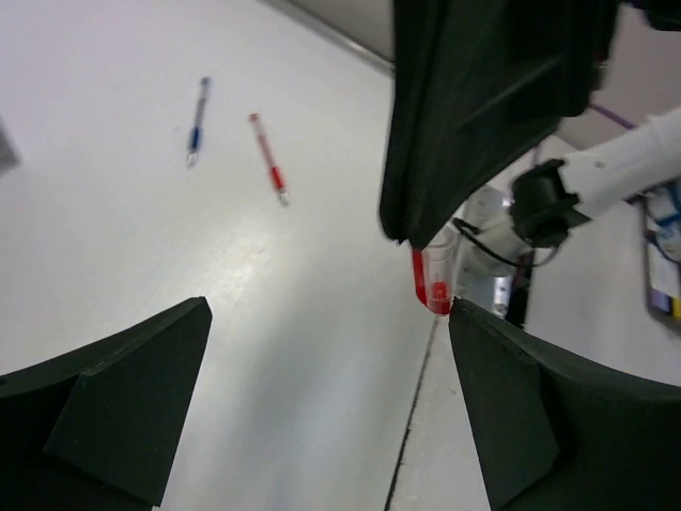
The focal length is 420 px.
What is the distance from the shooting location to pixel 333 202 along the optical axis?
0.546 metres

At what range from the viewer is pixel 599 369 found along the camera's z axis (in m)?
0.083

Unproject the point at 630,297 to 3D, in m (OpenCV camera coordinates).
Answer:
(0.467, 0.068, 0.664)

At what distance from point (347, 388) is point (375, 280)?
136 millimetres

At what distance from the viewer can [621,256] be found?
27.36 inches

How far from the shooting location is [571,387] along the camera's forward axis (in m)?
0.070

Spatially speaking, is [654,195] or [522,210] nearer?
[522,210]

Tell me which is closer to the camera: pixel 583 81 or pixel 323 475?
pixel 583 81

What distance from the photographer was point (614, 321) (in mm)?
632

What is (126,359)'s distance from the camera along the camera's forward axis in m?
0.095

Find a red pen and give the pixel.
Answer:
(431, 279)

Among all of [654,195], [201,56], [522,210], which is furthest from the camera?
[654,195]

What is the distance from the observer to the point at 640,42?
0.593 meters

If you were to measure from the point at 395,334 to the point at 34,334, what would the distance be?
1.201 ft

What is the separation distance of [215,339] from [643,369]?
0.613 m

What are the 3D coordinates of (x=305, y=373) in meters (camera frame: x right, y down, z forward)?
(-0.038, 0.127, 0.449)

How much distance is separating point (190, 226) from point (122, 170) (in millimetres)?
98

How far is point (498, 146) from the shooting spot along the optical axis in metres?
0.145
